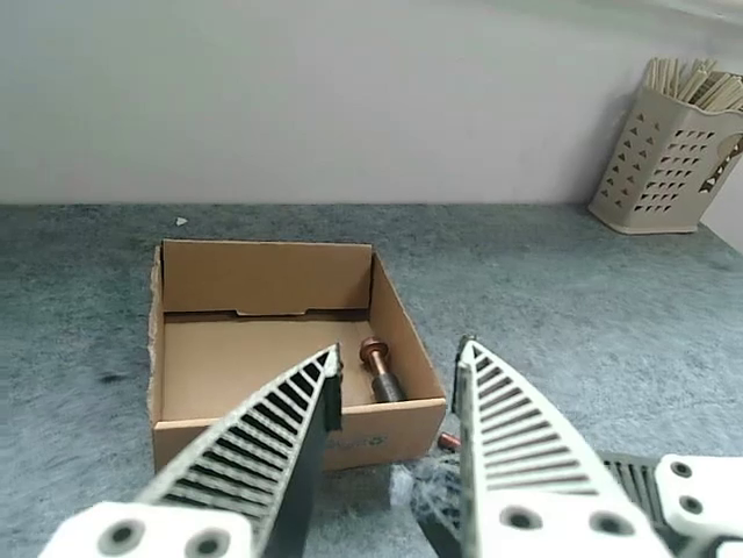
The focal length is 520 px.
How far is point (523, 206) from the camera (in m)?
0.637
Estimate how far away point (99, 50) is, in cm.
39.2
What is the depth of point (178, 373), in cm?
32.7
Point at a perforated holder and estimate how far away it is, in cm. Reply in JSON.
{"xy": [677, 151], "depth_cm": 58.4}
